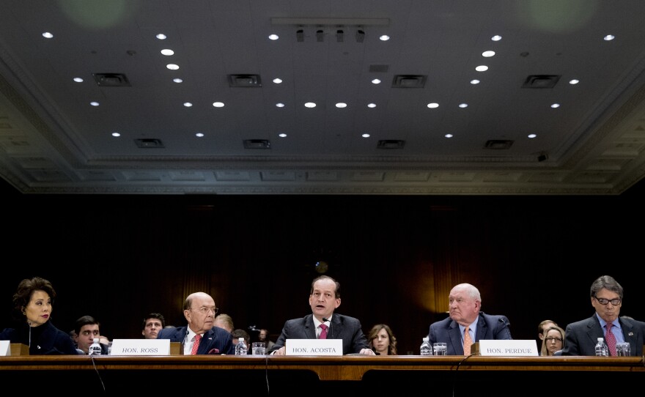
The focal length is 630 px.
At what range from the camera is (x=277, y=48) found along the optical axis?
824 centimetres

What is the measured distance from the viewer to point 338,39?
798 centimetres

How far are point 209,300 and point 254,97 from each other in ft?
17.3

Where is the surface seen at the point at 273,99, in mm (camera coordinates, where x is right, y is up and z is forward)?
(-738, 1504, 9617)

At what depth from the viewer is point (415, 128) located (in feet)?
34.7

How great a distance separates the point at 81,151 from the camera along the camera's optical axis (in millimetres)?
11312

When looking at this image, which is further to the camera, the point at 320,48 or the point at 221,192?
the point at 221,192

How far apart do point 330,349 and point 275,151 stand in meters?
8.40

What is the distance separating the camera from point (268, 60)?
8.54 metres

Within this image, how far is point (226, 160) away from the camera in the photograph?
1191 cm

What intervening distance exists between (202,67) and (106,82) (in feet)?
4.79

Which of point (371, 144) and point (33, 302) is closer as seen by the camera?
point (33, 302)

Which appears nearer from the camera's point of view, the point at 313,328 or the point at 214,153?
the point at 313,328

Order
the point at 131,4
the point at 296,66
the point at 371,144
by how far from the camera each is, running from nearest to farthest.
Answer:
the point at 131,4
the point at 296,66
the point at 371,144

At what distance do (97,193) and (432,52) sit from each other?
7.75m

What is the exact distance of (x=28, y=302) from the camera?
4.50m

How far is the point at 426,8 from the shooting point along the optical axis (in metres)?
7.34

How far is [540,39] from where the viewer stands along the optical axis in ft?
26.1

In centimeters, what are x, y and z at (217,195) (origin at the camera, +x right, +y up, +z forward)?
(-214, 7, 1292)

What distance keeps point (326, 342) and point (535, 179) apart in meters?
10.0

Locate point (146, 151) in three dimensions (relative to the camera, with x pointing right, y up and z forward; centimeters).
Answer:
(-321, 86, 1162)

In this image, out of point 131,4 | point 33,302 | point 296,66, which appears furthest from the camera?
point 296,66

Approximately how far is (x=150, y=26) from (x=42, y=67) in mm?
1957
